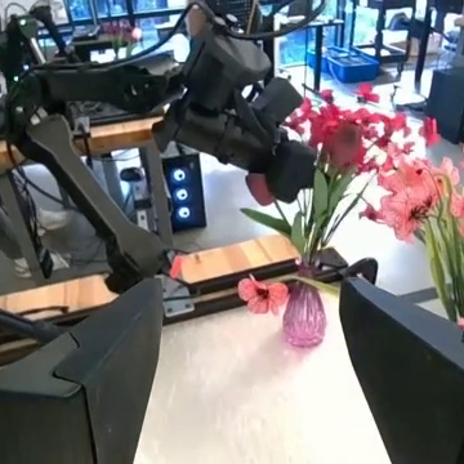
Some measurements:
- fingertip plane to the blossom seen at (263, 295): 17.2 cm
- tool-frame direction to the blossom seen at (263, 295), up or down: down
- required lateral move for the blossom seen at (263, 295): right
